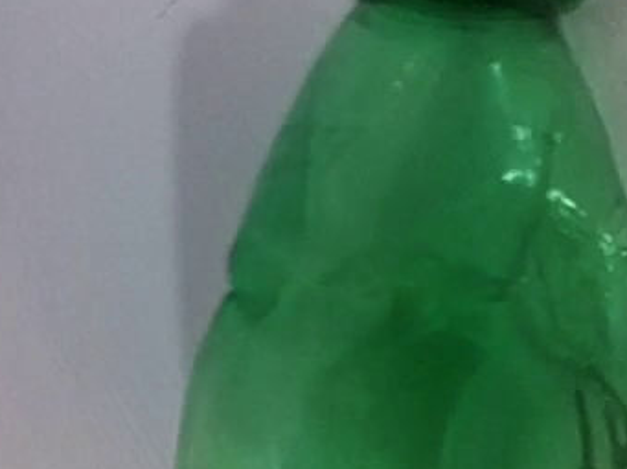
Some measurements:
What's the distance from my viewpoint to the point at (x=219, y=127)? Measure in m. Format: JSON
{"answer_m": 0.12}

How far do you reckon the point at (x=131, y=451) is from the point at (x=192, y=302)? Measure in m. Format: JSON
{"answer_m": 0.05}

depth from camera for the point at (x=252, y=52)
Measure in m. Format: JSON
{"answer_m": 0.12}

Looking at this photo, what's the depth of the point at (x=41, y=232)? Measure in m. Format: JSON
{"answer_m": 0.16}

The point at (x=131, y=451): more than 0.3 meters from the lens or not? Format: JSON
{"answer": false}

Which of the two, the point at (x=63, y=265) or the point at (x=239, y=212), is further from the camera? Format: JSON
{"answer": "point at (x=63, y=265)"}

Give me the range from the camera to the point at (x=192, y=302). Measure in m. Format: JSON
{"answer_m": 0.13}

